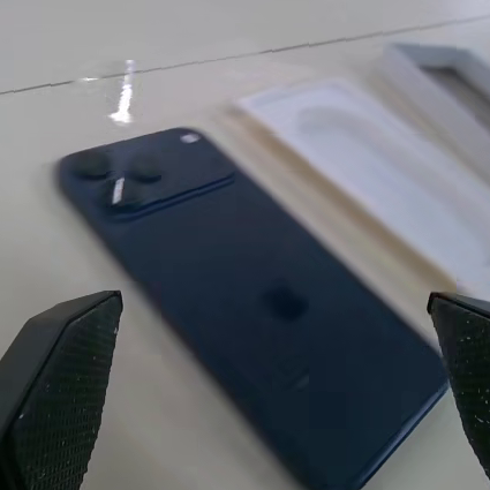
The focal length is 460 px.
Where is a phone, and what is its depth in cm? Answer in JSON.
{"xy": [325, 371], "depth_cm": 15.0}
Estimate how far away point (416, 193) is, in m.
0.251
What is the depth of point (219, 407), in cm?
13.9
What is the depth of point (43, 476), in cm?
6.4
